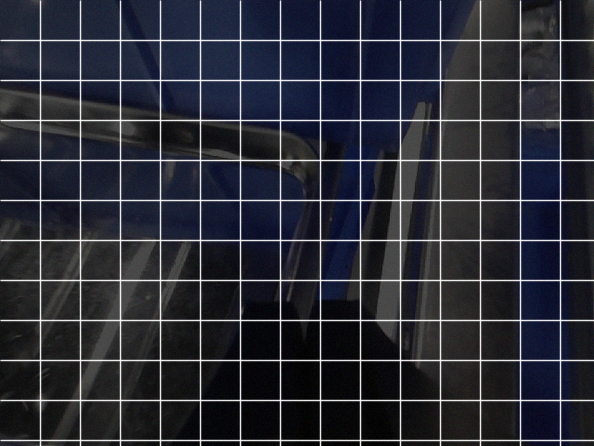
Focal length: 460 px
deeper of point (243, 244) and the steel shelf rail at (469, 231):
point (243, 244)
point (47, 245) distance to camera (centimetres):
24.0
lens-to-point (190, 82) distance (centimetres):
22.5
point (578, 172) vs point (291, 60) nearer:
point (291, 60)
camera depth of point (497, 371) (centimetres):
17.9
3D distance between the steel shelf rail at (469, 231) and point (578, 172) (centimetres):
10.2
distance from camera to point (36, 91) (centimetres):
25.1
